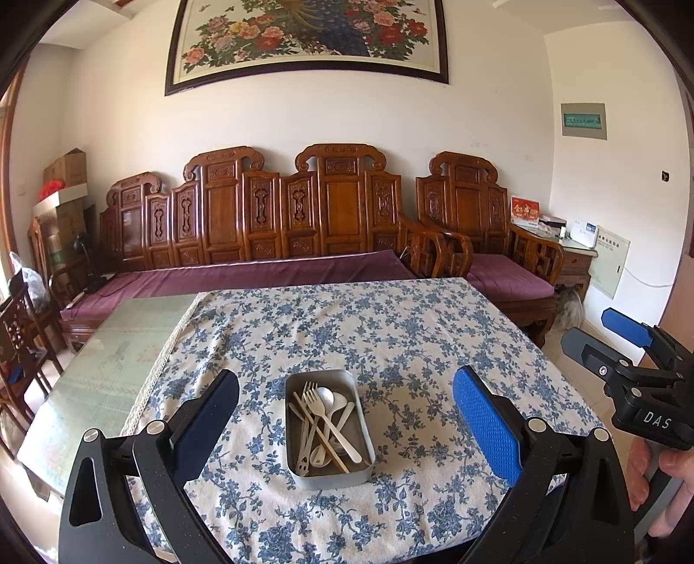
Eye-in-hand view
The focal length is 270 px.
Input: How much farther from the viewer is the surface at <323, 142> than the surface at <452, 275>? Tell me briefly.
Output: I'd say 0.7 ft.
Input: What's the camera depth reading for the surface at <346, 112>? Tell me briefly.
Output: Estimated at 4.2 ft.
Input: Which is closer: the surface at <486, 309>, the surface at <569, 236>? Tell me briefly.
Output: The surface at <486, 309>, by the look of it.
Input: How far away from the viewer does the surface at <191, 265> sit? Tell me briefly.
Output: It's about 4.7 ft away.
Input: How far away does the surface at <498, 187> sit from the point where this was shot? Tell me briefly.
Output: Close to 4.9 ft.
